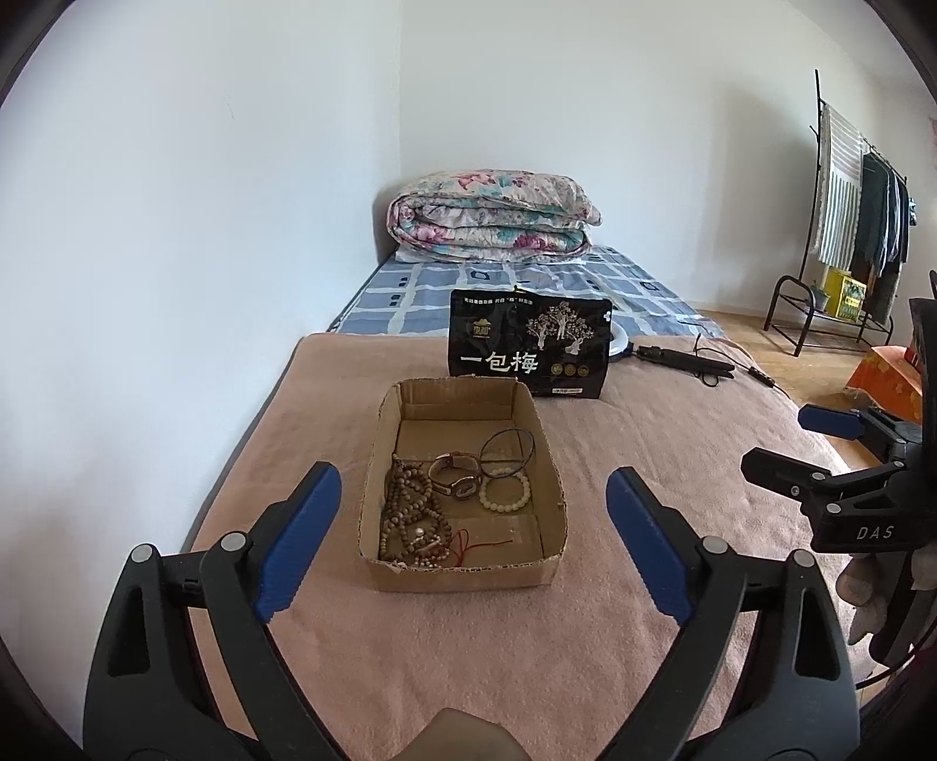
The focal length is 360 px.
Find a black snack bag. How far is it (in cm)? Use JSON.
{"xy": [551, 342], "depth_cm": 51.4}
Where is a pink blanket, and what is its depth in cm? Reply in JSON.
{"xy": [554, 664], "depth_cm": 21.6}
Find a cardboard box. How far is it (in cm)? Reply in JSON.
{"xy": [427, 418], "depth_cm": 47.9}
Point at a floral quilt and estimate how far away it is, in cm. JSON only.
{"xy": [486, 215], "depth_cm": 115.3}
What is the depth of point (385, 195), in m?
1.23
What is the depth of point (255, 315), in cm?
48.0
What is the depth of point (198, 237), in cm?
31.9
